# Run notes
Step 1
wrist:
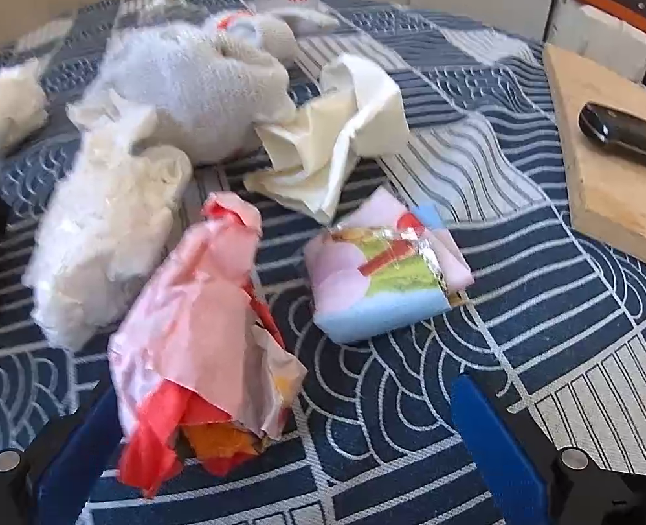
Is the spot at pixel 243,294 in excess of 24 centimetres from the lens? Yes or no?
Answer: No
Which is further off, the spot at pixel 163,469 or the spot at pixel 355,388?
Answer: The spot at pixel 355,388
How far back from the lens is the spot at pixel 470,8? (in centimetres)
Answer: 112.1 centimetres
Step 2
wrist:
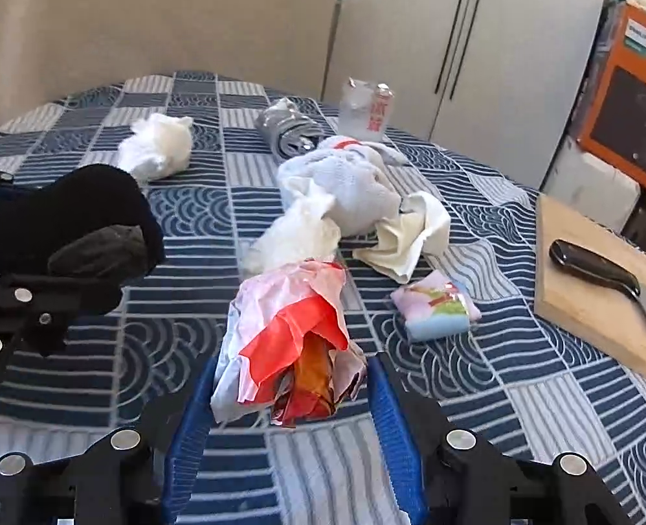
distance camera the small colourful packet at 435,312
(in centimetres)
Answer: 22.8 centimetres
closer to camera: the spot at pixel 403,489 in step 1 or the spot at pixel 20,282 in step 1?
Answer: The spot at pixel 403,489 in step 1
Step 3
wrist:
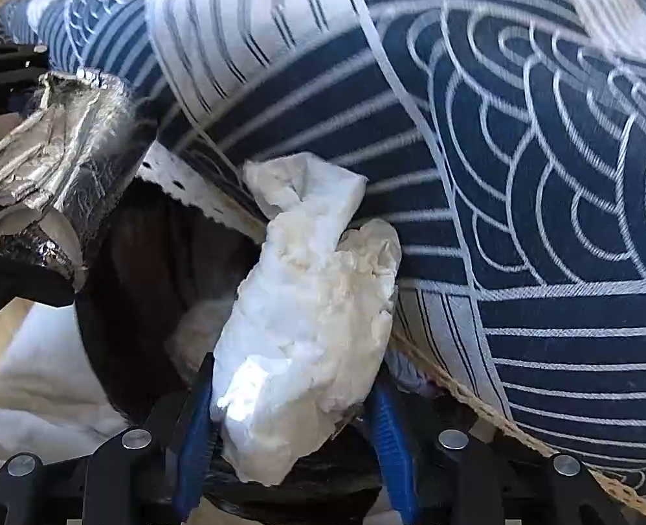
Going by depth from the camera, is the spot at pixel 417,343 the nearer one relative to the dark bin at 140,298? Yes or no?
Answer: Yes
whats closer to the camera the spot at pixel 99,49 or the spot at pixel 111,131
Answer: The spot at pixel 111,131
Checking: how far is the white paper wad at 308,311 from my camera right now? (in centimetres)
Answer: 9.5 centimetres
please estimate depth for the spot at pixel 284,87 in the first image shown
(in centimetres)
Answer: 13.2 centimetres
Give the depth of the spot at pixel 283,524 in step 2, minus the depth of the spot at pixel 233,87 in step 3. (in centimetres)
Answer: 2.5 centimetres
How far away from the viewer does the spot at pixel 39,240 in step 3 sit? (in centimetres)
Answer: 8.7 centimetres
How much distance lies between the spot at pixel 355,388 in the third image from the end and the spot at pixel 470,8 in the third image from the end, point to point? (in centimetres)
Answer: 145.4 centimetres
